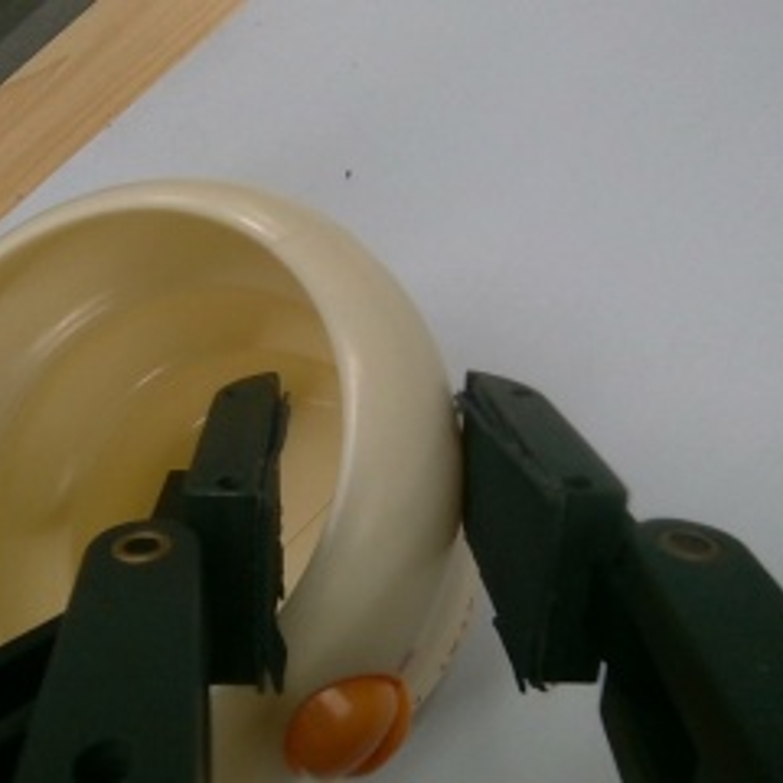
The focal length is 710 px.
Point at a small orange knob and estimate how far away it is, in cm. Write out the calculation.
Position in the image: (347, 725)
Endpoints: (288, 727), (409, 727)
Size in pixels = 409 − 288 = 121 px
Real size ≈ 1.4 cm
Depth = focal length × real size ÷ size in pixels = 710 × 1.4 ÷ 121 = 8.2 cm
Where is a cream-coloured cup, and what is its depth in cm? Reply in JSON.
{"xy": [177, 285], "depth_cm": 15.4}
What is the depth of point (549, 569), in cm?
7.3
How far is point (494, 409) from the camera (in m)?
0.092
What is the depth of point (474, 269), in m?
0.206
